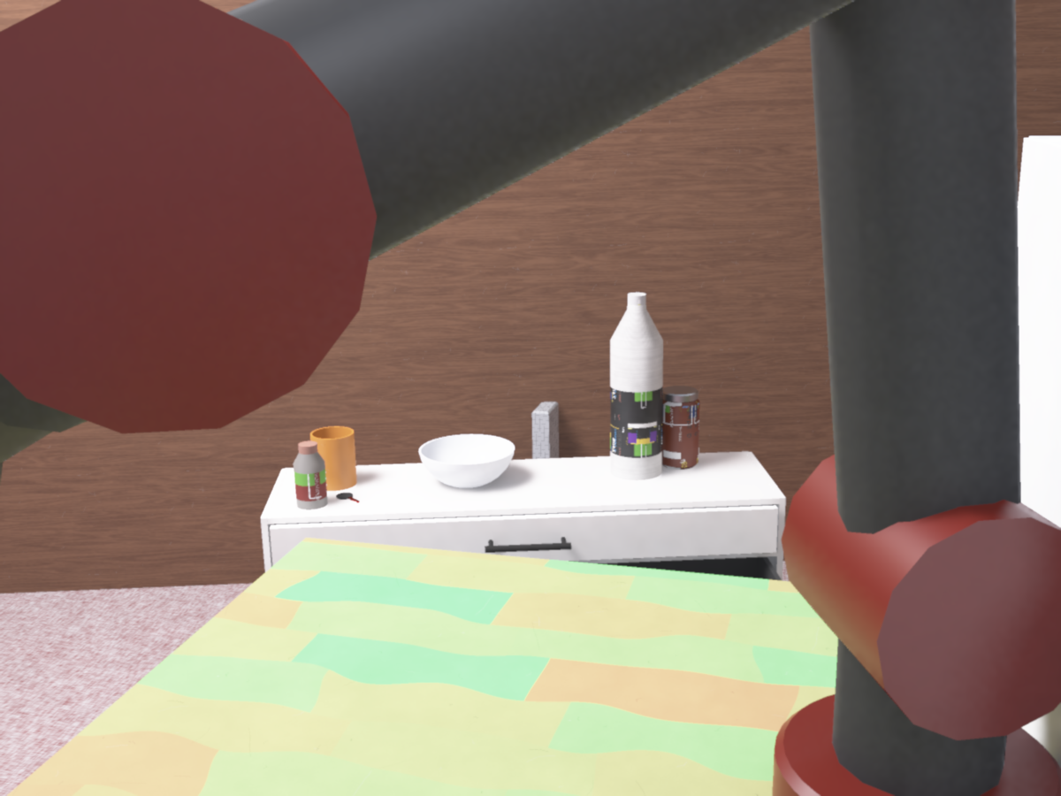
Input: Estimate the camera's range to the spot at pixel [265, 575]. (Unit: cm) Leave out the unit.
Output: 84.3
Input: Report the depth value at the spot at pixel [410, 501]. (Unit: cm) Leave out the unit.
Output: 194.4
Input: Depth of the spot at pixel [810, 180] minus depth of the spot at pixel [506, 656] (cm)? Leave out the unit.
Output: 186.3
Input: Checking: how far is the spot at pixel [804, 69] from my camera right now (cm)? Leave out the unit.
Output: 251.9
Input: Is the distance from the camera to the spot at pixel [938, 753] greater than the distance to the spot at pixel [561, 96]? Write 1 for yes and 0 for no.
Output: 1
